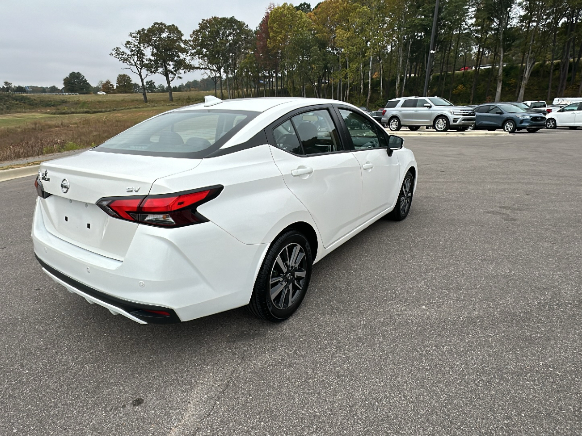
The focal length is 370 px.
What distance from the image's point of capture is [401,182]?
4.77 metres

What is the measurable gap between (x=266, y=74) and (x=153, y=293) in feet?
235

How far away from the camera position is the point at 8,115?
2239 inches

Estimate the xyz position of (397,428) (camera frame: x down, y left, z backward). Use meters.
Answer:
(1.06, -0.53, -1.91)

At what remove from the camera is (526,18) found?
3462 centimetres

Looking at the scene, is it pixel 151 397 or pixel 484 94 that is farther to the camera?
pixel 484 94

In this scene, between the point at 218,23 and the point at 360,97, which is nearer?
the point at 360,97

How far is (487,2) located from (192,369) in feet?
138

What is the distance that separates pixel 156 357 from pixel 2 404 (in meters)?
0.85

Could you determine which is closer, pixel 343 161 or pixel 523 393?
pixel 523 393

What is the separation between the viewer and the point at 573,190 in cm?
695

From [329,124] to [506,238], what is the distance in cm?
271

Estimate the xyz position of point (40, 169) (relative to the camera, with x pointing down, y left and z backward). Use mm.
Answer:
(-349, 1813, -2571)

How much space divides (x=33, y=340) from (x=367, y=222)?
10.3 ft

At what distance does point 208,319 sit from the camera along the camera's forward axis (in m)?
2.85

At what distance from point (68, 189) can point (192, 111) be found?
4.51 feet

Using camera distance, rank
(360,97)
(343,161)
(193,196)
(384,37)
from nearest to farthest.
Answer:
1. (193,196)
2. (343,161)
3. (384,37)
4. (360,97)

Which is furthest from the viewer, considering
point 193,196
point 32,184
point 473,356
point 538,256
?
point 32,184

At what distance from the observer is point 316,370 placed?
2310 mm

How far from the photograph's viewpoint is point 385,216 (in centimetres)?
513

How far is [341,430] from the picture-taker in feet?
6.19

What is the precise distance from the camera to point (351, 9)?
42.4m

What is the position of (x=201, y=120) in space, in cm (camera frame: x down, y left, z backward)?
(-80, 74, -302)
